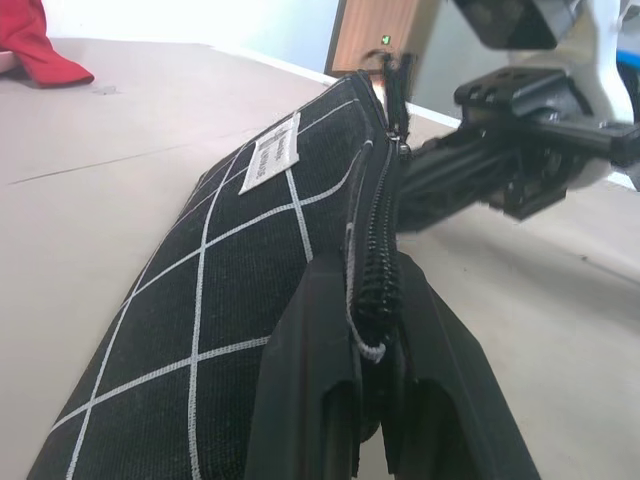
Let me know the depth of the small white label located at (x=272, y=160).
Answer: 15.9 cm
What distance separates the spot at (x=72, y=408) from the camera?
Answer: 12.3 cm
How far is the spot at (x=379, y=296) from where the picture was taken?
Answer: 6.5 cm
Check which of the spot at (x=585, y=394) and the spot at (x=303, y=151) is farther from the camera.
Answer: The spot at (x=585, y=394)
Give the depth of the spot at (x=502, y=97) relative to the camera.
Answer: 14.7 cm
Which one is closer up, the spot at (x=307, y=255) or the spot at (x=301, y=166)?
Answer: The spot at (x=307, y=255)
